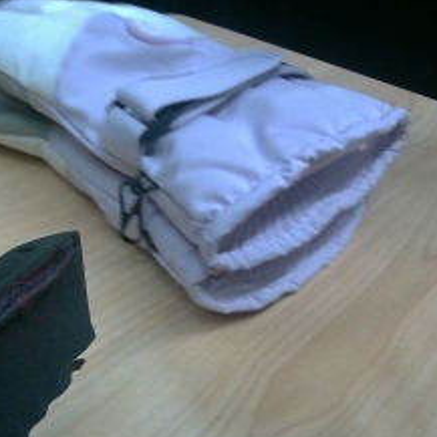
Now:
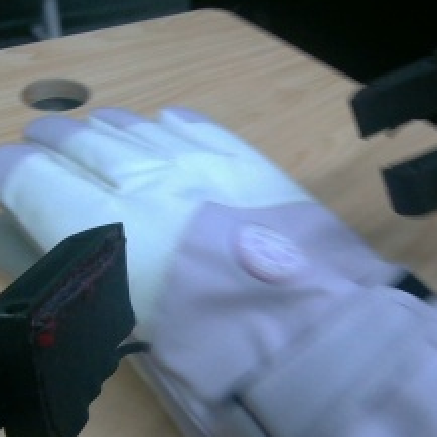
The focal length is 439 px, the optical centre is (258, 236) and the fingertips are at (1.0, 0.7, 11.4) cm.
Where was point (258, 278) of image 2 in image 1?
[145, 41]
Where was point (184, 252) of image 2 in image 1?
[84, 31]
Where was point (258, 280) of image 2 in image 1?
[143, 42]
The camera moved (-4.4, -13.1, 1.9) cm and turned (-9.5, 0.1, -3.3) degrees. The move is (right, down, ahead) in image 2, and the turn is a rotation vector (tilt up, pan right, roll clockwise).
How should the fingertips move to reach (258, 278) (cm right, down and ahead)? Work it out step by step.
In image 1: (145, 41)
Lens distortion: small
With the camera's turn undone = (145, 41) rotated by (9.5, -0.1, 3.3) degrees = (148, -61)
Disparity in y = -61 - 278 = -339 px
Pixels from centre = -61 - 236 = -297 px
Depth = (focal length × move down - pixels from centre × move ahead) / disparity = (439 × (-13.1) - (-297) × 1.9) / (-339) = (-5750.9 - (-564.3)) / (-339) = -5186.6 / (-339) = 15.3 cm
Right of the camera = (x - centre x) × depth / focal length = (258 - 258) × 15.3 / 439 = 0.0 cm
Down from the camera = (y - centre y) × depth / focal length = (278 - 236) × 15.3 / 439 = 1.5 cm
Offset = (right, down, depth) - fingertips = (0.0, 1.5, 15.3) - (1.0, 0.7, 11.4) = (-1.0, 0.8, 3.9) cm
Between the fingers? no
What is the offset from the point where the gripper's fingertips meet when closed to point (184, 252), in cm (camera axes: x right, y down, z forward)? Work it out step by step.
In image 1: (84, 31)
Lens distortion: small
With the camera's turn undone = (84, 31) rotated by (9.5, -0.1, 3.3) degrees = (81, -77)
Disparity in y = -77 - 252 = -329 px
Pixels from centre = -77 - 236 = -313 px
Depth = (focal length × move down - pixels from centre × move ahead) / disparity = (439 × (-13.1) - (-313) × 1.9) / (-329) = (-5750.9 - (-594.7)) / (-329) = -5156.2 / (-329) = 15.7 cm
Right of the camera = (x - centre x) × depth / focal length = (184 - 258) × 15.7 / 439 = -2.6 cm
Down from the camera = (y - centre y) × depth / focal length = (252 - 236) × 15.7 / 439 = 0.6 cm
Offset = (right, down, depth) - fingertips = (-2.6, 0.6, 15.7) - (1.0, 0.7, 11.4) = (-3.6, -0.1, 4.3) cm
Between the fingers? no
